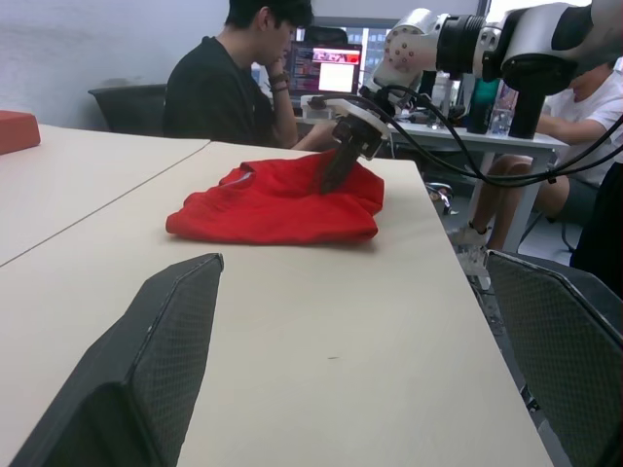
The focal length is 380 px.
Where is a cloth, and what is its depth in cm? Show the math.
Position in the image: (269, 201)
Edges: (184, 203), (382, 194)
Apparent span = sqrt((382 - 184)^2 + (203 - 194)^2) = 198 px
Actual span ≈ 23.8 cm
Distance = focal length * actual span / apparent span = 380 * 23.8 / 198 = 45.7 cm
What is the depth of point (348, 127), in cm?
44.7
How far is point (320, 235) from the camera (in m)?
0.39
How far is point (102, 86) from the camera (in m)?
0.97
